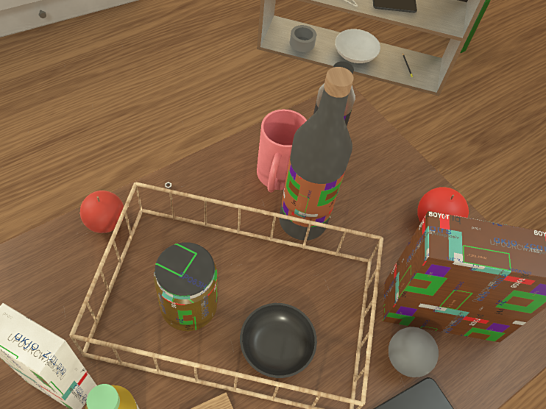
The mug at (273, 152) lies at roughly 807 millimeters from the camera.
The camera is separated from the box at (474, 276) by 629 millimeters.
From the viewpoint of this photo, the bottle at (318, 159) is 675 millimeters away.
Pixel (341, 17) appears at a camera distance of 2368 millimeters.
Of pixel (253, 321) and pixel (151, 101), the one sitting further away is pixel (151, 101).
